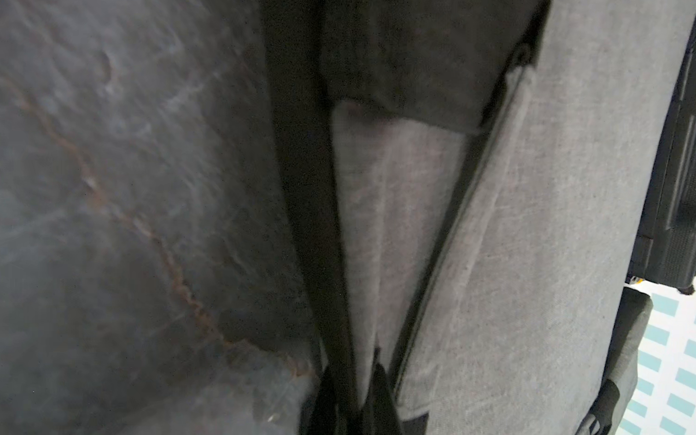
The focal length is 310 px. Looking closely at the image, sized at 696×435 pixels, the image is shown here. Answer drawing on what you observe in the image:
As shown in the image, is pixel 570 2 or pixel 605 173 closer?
pixel 570 2

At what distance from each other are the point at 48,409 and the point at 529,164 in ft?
0.466

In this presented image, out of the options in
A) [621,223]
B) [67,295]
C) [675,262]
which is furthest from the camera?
[675,262]

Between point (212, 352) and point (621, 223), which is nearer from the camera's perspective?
point (212, 352)

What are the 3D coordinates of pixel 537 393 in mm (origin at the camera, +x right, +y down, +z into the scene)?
(111, 97, 183)

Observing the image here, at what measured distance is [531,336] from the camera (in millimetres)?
153

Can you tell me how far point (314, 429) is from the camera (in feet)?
0.228

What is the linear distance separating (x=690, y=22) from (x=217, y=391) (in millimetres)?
352

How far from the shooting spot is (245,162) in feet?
0.245

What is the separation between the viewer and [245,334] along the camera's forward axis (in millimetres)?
89

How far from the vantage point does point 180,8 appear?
0.060 meters

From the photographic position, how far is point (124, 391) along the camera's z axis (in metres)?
0.073

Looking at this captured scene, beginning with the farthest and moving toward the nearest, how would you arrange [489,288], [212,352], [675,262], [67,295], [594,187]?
[675,262], [594,187], [489,288], [212,352], [67,295]

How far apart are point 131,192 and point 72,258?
0.052 feet

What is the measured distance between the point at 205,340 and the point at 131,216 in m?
0.036

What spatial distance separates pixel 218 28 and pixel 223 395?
8.9cm

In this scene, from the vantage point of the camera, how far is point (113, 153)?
0.197 ft

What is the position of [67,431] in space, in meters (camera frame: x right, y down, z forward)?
(-0.061, 0.043, 0.068)

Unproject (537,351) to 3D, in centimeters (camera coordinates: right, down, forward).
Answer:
(10.0, 6.6, 16.4)

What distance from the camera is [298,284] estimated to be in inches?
3.76

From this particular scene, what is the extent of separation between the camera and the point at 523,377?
0.163 metres

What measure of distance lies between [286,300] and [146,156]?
52 millimetres

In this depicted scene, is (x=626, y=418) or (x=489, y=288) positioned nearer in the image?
(x=489, y=288)
